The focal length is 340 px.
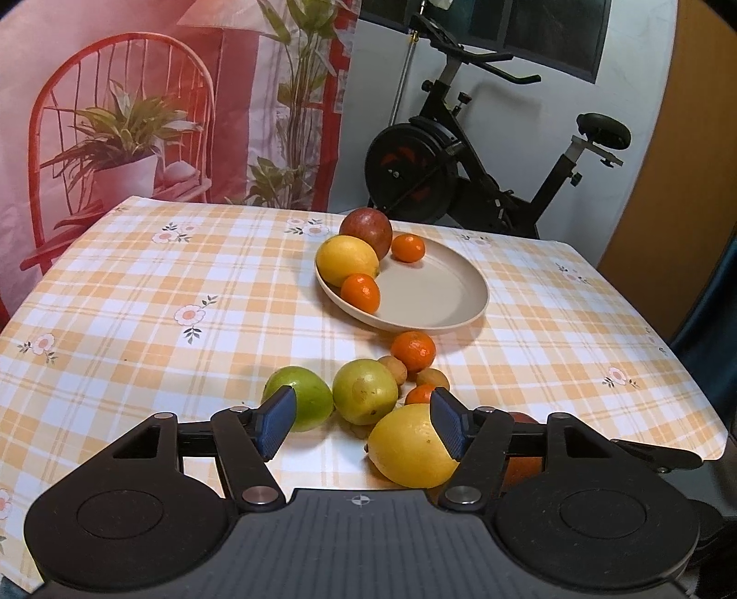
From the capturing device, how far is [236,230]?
441 mm

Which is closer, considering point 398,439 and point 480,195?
point 398,439

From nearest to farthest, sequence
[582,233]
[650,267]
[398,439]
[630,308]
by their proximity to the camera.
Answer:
[398,439]
[630,308]
[650,267]
[582,233]

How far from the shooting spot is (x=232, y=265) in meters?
0.375

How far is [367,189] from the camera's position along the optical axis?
62.34 inches

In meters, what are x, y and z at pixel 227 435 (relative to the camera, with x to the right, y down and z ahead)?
(-0.035, 0.033, 0.083)

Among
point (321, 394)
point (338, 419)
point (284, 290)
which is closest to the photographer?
point (321, 394)

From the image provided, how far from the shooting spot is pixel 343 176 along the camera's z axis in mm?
1574

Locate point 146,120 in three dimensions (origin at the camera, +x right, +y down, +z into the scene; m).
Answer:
(-0.394, -0.351, 0.466)

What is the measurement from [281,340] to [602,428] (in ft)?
1.053

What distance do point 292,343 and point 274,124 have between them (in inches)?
28.02

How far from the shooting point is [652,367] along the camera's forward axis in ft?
1.131

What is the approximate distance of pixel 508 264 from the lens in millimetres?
489

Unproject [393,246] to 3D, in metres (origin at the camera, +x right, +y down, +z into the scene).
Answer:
(0.040, -0.083, 0.426)

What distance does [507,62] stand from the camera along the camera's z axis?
1.107 m

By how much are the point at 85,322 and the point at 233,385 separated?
0.182 m

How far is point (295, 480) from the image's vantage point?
0.202m

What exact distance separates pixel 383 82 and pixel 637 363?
1.588 m

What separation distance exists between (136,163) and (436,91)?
3.742ft

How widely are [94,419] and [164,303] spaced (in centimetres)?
14.6

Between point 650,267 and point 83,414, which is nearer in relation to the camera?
point 83,414

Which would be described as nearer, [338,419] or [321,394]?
[321,394]

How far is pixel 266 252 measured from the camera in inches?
16.04
